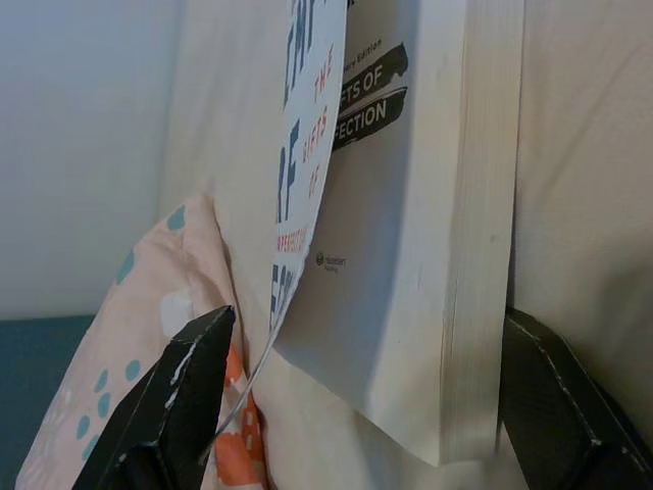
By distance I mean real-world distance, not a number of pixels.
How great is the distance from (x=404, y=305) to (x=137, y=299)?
267 mm

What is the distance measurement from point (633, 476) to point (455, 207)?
0.185 ft

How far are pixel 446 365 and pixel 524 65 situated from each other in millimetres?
72

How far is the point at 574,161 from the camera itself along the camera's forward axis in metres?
0.09

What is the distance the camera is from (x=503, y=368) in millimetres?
93

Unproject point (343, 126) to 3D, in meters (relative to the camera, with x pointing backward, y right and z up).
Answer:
(-0.136, 0.005, 0.039)

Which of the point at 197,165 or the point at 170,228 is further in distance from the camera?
the point at 197,165

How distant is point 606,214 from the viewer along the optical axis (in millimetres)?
82

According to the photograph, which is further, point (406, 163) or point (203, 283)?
point (203, 283)

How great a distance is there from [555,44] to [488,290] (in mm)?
56

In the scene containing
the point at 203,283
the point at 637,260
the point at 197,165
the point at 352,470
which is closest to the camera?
the point at 637,260

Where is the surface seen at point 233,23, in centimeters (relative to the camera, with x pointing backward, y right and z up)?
(-34.6, -8.1, 18.6)

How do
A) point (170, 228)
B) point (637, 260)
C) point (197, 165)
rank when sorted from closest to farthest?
point (637, 260), point (170, 228), point (197, 165)

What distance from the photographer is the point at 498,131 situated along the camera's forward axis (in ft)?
0.31

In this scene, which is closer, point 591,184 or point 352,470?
point 591,184

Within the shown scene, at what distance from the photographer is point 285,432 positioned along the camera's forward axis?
19.9 cm

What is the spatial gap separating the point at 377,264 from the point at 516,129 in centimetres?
4.8

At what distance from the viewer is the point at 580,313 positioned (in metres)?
0.09

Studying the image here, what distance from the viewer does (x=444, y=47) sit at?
0.320 ft

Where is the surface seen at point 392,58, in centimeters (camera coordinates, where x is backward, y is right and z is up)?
(-11.4, 1.8, 5.2)

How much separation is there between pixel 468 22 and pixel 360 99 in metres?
0.04

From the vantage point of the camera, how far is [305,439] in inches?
6.95

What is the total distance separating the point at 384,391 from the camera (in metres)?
0.11
